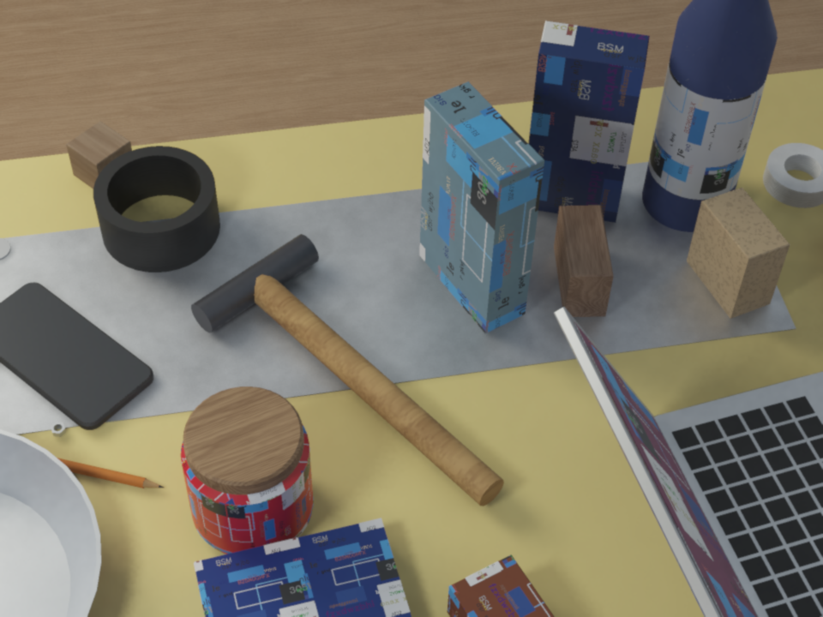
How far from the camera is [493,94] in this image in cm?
245.5

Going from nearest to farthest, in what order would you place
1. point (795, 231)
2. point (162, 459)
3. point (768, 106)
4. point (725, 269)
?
point (162, 459)
point (725, 269)
point (795, 231)
point (768, 106)

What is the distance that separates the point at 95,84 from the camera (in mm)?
2454

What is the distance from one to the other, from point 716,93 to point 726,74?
0.78 inches

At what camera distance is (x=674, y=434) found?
1.051 metres

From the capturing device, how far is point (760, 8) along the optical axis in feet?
3.409

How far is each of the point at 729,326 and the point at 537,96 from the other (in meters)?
0.239

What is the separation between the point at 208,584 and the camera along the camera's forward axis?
95.7cm

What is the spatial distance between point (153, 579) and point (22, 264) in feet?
1.048

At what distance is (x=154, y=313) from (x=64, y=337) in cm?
7.3

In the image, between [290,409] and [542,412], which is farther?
[542,412]

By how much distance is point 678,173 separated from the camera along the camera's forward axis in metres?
1.151

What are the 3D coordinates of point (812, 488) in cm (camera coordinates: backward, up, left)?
(-102.4, -13.1, -29.0)

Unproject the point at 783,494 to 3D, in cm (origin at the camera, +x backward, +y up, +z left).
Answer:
(-102.1, -13.4, -26.8)

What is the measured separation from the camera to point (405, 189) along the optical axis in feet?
4.015

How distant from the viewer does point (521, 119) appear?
1282 mm

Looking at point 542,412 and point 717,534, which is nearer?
point 717,534
